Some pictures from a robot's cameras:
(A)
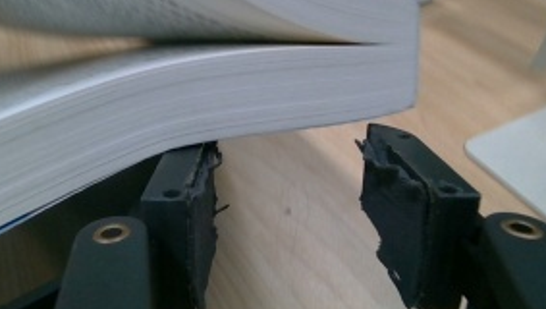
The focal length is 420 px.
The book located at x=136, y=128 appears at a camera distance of 8.7 cm.
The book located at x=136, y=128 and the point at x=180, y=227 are 2.7 cm apart.
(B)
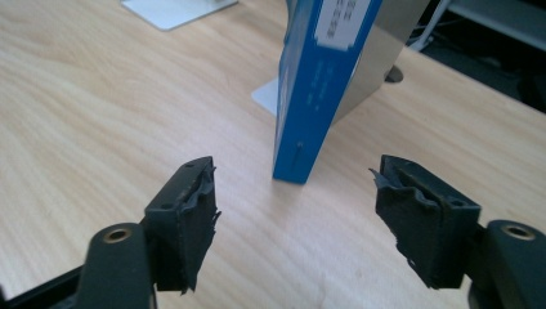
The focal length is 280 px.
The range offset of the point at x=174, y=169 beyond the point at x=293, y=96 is 6.0 cm.
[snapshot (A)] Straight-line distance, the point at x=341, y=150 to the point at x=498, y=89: 13.5 cm.
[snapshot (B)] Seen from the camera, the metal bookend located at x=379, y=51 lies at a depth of 24.1 cm.
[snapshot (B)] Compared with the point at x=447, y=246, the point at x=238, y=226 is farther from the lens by 13.4 cm.
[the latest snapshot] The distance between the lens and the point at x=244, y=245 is 19.5 cm.
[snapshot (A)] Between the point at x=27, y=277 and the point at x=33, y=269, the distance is 0.4 cm.
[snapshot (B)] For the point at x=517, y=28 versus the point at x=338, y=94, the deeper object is the point at x=517, y=28.
